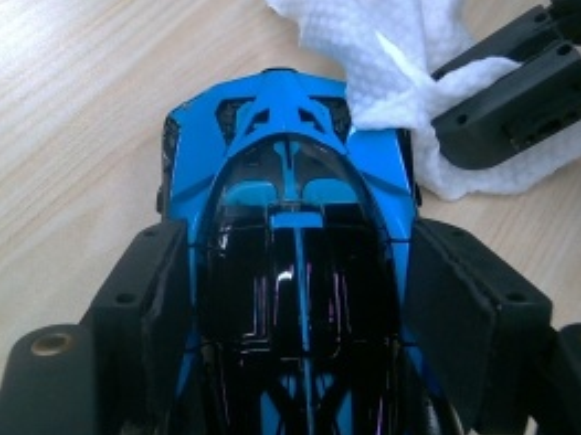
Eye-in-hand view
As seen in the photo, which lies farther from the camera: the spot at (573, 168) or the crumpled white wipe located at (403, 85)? spot at (573, 168)
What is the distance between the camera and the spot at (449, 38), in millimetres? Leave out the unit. 157
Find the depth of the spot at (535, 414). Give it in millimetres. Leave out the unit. 68
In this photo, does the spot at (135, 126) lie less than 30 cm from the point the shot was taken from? yes
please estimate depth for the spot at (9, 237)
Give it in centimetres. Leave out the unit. 13.6
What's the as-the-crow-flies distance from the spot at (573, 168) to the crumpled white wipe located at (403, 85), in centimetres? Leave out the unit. 6.8
